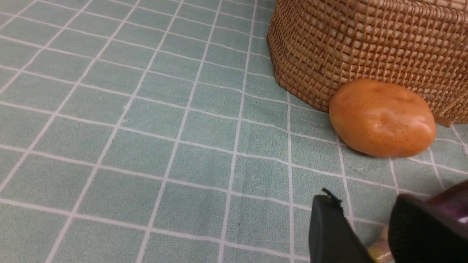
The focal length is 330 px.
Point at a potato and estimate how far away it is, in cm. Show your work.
Position in the image: (382, 118)
Edges: (374, 156), (390, 83)
Apparent size = √((390 - 374)² + (156 - 83)²) = 75 px
True size ≈ 6.8 cm
Depth = focal length × true size / apparent size = 330 × 6.8 / 75 = 29.9 cm
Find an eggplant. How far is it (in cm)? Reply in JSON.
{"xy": [453, 201], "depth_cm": 23.8}
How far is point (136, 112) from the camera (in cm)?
28.6
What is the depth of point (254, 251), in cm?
21.8
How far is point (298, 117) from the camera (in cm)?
32.6
